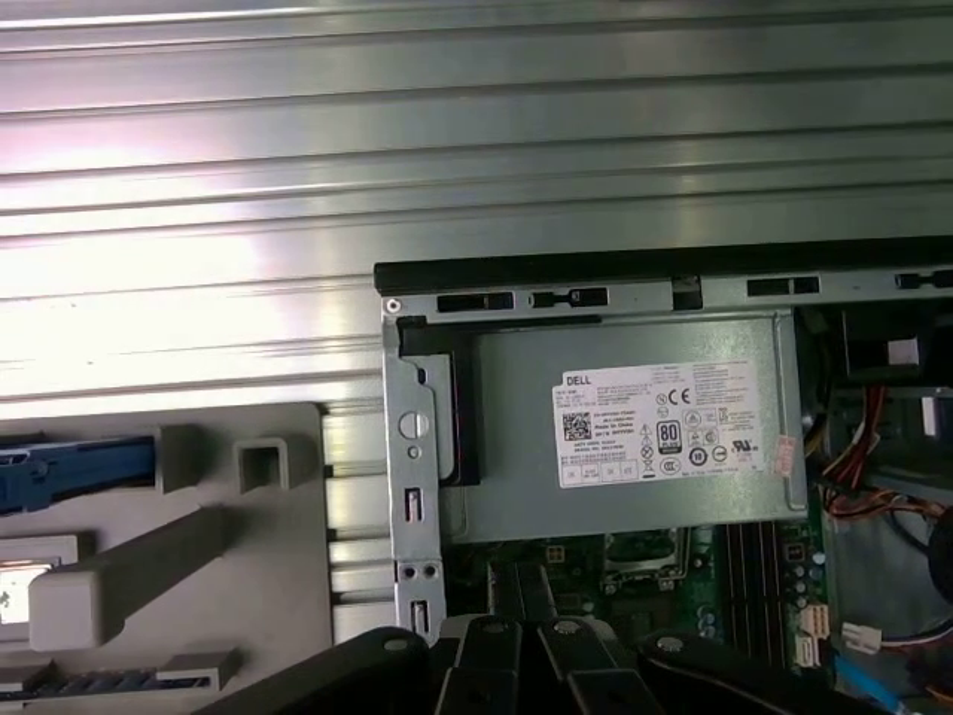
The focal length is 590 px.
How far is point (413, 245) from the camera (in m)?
0.378
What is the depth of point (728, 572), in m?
0.353
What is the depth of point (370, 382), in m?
0.373
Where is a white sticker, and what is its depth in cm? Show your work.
Pixel: (649, 423)
Edges: (556, 431), (758, 413)
Apparent span = √((758 − 556)² + (431 − 413)²) = 203 px
Actual span ≈ 7.6 cm
Distance = focal length × actual span / apparent span = 590 × 7.6 / 203 = 22.1 cm
